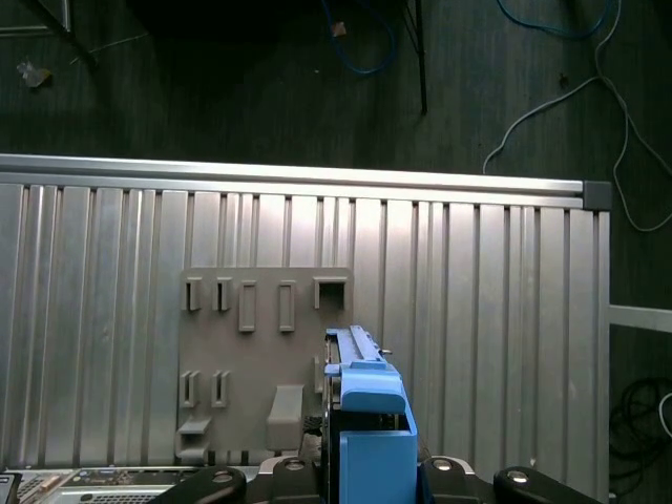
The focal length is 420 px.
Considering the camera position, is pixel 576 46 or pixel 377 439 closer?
pixel 377 439

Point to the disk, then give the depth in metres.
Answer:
(368, 403), 0.107 metres

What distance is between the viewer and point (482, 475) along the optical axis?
51.1 cm

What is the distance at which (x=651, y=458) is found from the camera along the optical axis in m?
1.370

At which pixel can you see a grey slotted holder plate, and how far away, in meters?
(253, 358), 0.495 meters

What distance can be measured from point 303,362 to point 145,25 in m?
1.315

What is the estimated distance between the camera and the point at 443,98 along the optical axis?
1.393 metres

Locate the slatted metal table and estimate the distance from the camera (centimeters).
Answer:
(504,316), 52.3 centimeters

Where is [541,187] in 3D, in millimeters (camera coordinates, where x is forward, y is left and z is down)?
(533, -264, -90)

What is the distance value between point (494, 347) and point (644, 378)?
1.235 meters

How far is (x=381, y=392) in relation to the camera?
0.107m

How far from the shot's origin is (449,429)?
513 millimetres

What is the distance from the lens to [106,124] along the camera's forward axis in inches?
52.26

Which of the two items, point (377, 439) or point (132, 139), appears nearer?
point (377, 439)

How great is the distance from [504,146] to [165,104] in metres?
1.133

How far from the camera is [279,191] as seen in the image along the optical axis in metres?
0.514

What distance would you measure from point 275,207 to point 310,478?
0.435 metres

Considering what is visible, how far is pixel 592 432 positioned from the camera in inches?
20.58

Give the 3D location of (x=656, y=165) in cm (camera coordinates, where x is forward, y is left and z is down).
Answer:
(143.0, -111.5, -32.1)

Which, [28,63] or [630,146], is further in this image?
[630,146]
